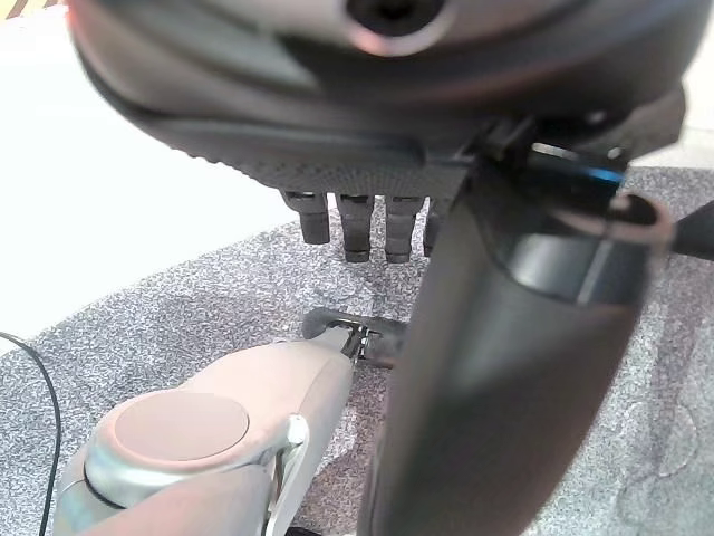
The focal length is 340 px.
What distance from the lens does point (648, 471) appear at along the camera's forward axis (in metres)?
0.51

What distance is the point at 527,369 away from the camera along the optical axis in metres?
0.06

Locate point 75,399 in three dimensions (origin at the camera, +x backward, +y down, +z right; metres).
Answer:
(-0.481, 0.170, -0.423)

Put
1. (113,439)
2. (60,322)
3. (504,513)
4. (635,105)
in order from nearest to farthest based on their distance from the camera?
(635,105) → (504,513) → (113,439) → (60,322)

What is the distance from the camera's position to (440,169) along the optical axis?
0.07 m

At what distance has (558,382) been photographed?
61 millimetres

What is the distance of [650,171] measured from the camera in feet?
1.66

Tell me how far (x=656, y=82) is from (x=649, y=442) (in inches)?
25.97

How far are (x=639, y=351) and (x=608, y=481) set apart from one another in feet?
0.66

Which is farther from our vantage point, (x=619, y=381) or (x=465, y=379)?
(x=619, y=381)

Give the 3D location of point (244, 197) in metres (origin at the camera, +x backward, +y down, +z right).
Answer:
(-0.497, -0.121, -0.187)

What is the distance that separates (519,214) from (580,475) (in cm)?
61.4

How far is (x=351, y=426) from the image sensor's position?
1.654 feet

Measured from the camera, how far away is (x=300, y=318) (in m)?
0.50

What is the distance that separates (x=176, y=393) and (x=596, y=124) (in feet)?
0.72

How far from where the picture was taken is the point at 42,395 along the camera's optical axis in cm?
47.8

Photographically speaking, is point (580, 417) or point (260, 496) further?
point (260, 496)

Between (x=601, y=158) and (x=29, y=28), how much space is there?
2.540 feet

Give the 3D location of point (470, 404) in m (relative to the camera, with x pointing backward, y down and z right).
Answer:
(-0.068, 0.025, 0.019)

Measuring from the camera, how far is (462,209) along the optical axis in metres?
0.07

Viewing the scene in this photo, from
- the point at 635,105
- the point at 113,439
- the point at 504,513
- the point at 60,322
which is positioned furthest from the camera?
the point at 60,322

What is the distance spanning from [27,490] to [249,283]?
1.431 ft

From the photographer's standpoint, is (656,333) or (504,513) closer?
(504,513)
